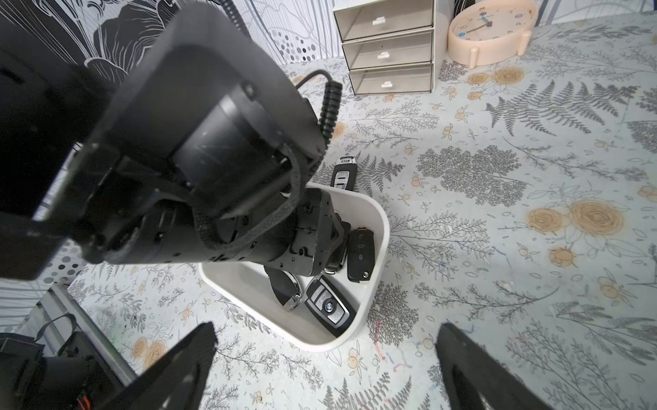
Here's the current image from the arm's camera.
Prompt: Which direction and how far sideways to align the fingertips with the white storage box at (366, 212)? Roughly is fine.
Response: Right by 50mm

Prompt: How far do the fingertips need to slide left or right to match up with the car key at (327, 303)? Roughly is fine.
Response: Right by 1mm

Prompt: Estimate how far from the lens the car key at (327, 303) is. Roughly is fine.
Response: ~271mm

